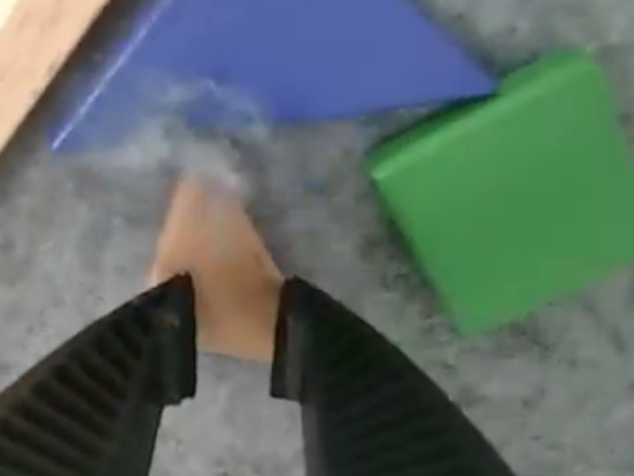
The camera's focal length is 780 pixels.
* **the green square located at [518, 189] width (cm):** 3.4
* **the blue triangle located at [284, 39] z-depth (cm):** 10.5
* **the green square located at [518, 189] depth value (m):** 0.111
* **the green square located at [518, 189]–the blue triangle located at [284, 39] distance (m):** 0.039
